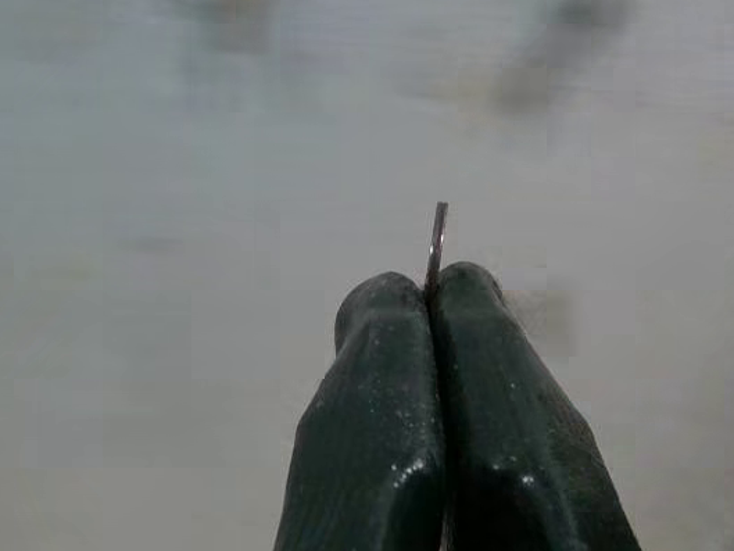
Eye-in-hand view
Query: Is the spot at pixel (418, 347) nearer to the point the photo was taken from than the spot at pixel (559, 54)?
[1] Yes
[2] No
Result: 1
Query: what depth is the spot at pixel (368, 417) at
[1] 44 cm
[2] 12 cm
[3] 23 cm
[4] 6 cm
Result: 4
Query: Please tell me the depth of the spot at pixel (450, 68) as seen from the camera.
[1] 42 cm
[2] 83 cm
[3] 167 cm
Result: 1
Query: Tell me the distance between the camera and the spot at pixel (464, 293).
[1] 1 cm
[2] 9 cm
[3] 2 cm
[4] 4 cm
Result: 2
Query: Estimate the distance between the camera and the spot at pixel (609, 494).
[1] 6 cm
[2] 4 cm
[3] 2 cm
Result: 1
